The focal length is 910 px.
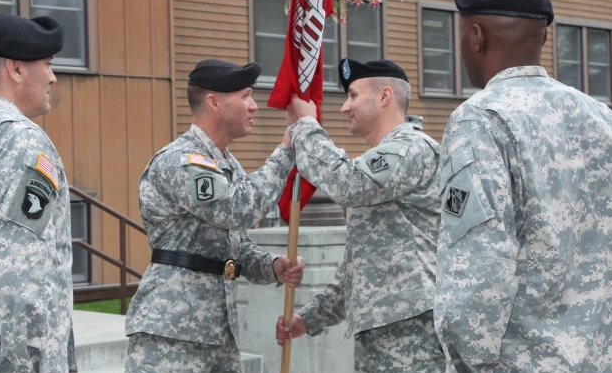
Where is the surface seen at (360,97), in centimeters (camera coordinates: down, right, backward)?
(-40, 25, -412)

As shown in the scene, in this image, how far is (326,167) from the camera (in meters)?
3.67

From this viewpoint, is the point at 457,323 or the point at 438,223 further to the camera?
the point at 438,223

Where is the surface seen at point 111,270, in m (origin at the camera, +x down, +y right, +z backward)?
(1.08, -2.50, -11.59)

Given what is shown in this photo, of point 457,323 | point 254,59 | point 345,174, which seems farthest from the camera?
point 254,59

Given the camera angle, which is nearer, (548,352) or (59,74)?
(548,352)

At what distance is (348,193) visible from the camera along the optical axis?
11.9ft

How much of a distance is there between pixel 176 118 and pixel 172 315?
871cm

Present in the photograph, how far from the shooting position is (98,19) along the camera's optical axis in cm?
1167

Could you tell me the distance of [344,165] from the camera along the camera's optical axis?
3646 millimetres

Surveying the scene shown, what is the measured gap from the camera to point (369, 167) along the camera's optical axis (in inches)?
144

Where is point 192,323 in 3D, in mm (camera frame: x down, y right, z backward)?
(572, -474, -3773)

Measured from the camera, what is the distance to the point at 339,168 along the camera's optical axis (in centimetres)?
364

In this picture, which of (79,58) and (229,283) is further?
(79,58)

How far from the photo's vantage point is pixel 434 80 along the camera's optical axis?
15596 mm

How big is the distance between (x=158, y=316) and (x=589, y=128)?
1995 mm

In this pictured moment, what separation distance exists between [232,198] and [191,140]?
16.9 inches

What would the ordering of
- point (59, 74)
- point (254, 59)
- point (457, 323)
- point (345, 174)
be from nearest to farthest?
point (457, 323) → point (345, 174) → point (59, 74) → point (254, 59)

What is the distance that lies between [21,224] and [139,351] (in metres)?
1.32

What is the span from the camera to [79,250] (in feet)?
37.9

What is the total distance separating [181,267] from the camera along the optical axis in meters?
3.86

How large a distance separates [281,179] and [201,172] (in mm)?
382

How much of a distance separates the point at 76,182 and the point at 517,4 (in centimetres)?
946
